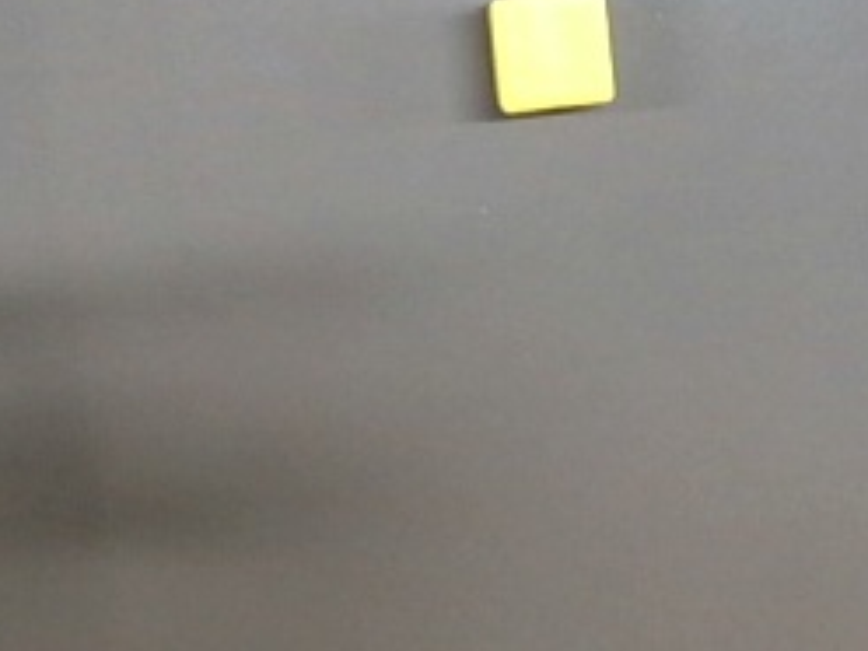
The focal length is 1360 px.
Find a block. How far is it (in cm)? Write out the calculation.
Location: (551, 40)
Edges: (491, 57), (610, 45)
Span in pixels = √((610 − 491)² + (57 − 45)²) = 120 px
Real span ≈ 5.2 cm
Distance from the camera = focal length × real span / span in pixels = 1360 × 5.2 / 120 = 58.9 cm
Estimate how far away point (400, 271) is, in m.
0.66
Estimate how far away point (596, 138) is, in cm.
64.6
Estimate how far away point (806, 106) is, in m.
0.64
